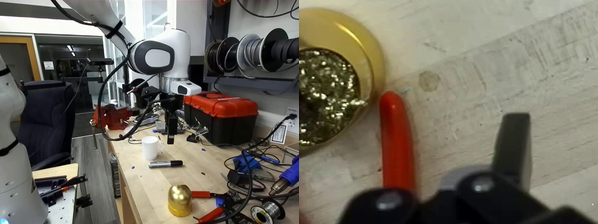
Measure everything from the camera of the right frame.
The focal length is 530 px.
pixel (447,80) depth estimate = 0.310 m
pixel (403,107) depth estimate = 0.312 m
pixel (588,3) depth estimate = 0.281 m
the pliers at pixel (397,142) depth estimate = 0.312 m
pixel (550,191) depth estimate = 0.322 m
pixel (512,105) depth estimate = 0.308 m
